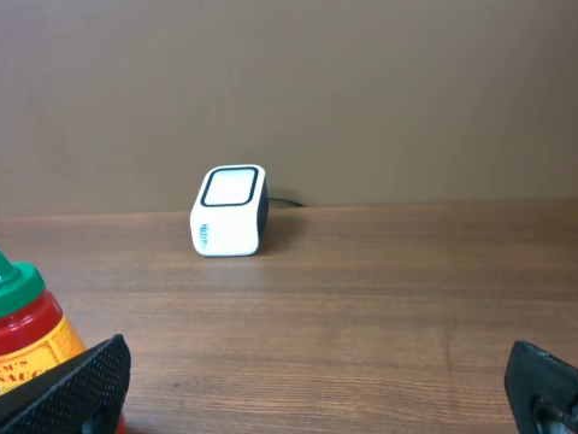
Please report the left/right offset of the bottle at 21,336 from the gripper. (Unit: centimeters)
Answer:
Left 15.7 cm
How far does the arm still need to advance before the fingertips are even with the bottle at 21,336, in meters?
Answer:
0.086 m
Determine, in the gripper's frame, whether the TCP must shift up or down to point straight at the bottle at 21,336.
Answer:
Down
